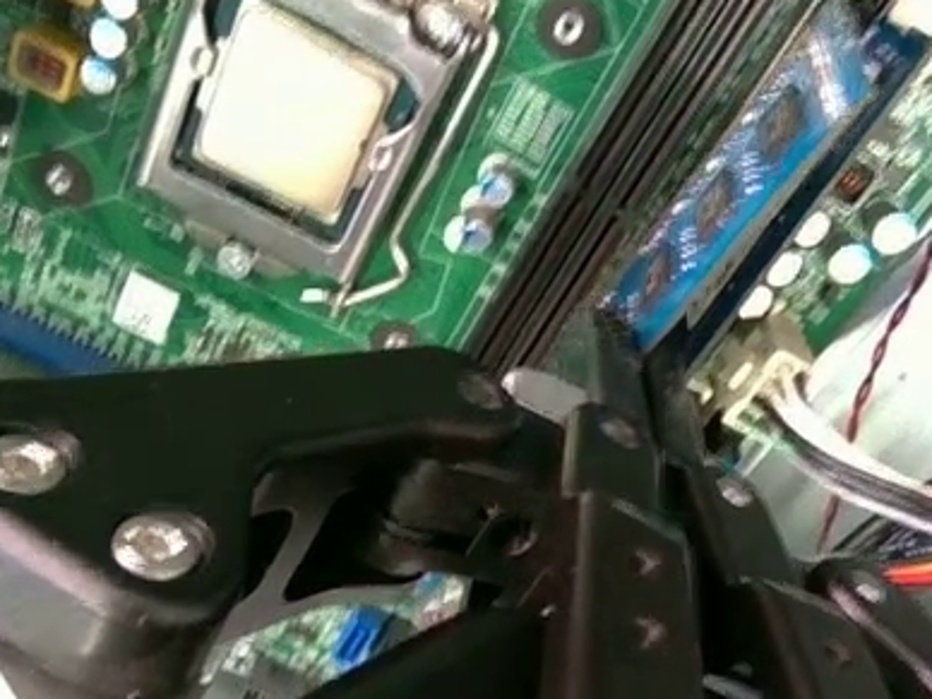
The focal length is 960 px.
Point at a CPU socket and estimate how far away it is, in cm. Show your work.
Position in the image: (301, 99)
Edge pixels: (174, 62), (411, 160)
Span in pixels = √((411 − 174)² + (160 − 62)²) = 256 px
Actual span ≈ 4.6 cm
Depth = focal length × actual span ÷ span in pixels = 960 × 4.6 ÷ 256 = 17.2 cm
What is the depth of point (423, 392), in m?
0.114
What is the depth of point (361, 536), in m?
0.116
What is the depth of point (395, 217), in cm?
19.2
